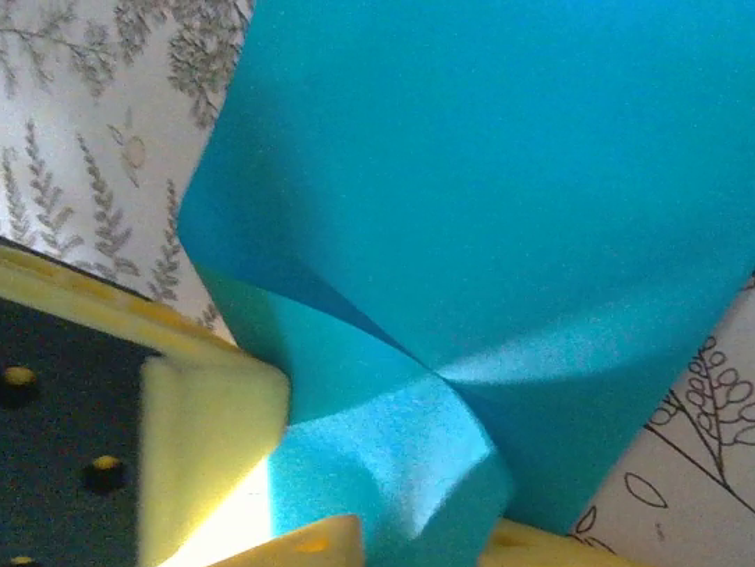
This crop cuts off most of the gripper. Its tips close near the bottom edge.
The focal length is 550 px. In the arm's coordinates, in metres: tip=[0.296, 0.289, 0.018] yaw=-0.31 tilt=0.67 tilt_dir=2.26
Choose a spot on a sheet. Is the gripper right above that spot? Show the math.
Sheet: at (514, 181)
Spot straight below the gripper: (412, 541)
Offset right in the image ≈ 0.018 m
Offset up in the image ≈ 0.059 m
Image right, in the arm's axes = (cos(yaw), sin(yaw)) = (cos(-0.31), sin(-0.31)) = (0.952, -0.305)
Image up, in the arm's axes = (-sin(yaw), cos(yaw)) = (0.305, 0.952)
Move = offset right × image right + offset up × image up = 0.018 × (0.952, -0.305) + 0.059 × (0.305, 0.952) = (0.035, 0.051) m
New position = tip + move = (0.296, 0.289) + (0.035, 0.051) = (0.331, 0.340) m
Length of the move = √(0.035² + 0.051²) = 0.062 m
Lined up (within 0.02 m)? 0.062 ≥ 0.02, so no
